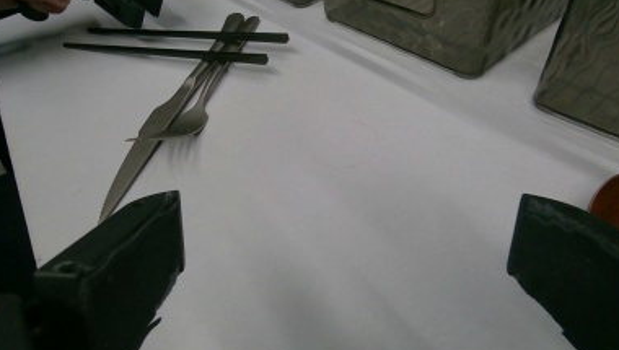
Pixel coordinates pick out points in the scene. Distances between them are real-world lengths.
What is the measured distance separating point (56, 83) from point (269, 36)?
0.195 meters

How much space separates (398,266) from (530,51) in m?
0.182

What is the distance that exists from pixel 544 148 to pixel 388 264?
0.101 m

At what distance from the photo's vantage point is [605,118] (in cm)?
17.4

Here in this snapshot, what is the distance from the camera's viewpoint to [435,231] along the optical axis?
15.6 centimetres

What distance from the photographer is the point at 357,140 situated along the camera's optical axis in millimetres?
202

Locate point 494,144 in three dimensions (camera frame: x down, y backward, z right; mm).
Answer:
(-16, -182, 95)

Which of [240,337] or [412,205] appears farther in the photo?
[412,205]

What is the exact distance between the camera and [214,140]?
224mm

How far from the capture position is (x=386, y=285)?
14.4 cm

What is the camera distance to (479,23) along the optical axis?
7.91 inches

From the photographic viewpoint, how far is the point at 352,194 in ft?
0.584

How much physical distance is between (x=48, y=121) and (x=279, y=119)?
0.188 meters

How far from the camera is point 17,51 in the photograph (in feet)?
1.201

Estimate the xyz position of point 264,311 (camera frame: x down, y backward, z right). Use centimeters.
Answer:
(5.7, -14.6, -1.9)

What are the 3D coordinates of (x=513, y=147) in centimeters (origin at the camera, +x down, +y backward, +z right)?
(-1.4, -17.9, 10.4)

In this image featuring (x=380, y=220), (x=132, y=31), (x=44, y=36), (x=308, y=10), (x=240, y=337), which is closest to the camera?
(x=240, y=337)

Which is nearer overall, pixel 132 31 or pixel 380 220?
pixel 380 220

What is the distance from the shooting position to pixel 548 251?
0.245 feet

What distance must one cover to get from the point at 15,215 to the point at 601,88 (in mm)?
334

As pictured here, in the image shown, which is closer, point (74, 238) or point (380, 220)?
point (380, 220)

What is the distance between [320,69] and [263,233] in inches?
5.43

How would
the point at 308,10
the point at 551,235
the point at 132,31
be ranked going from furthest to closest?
the point at 132,31 > the point at 308,10 > the point at 551,235
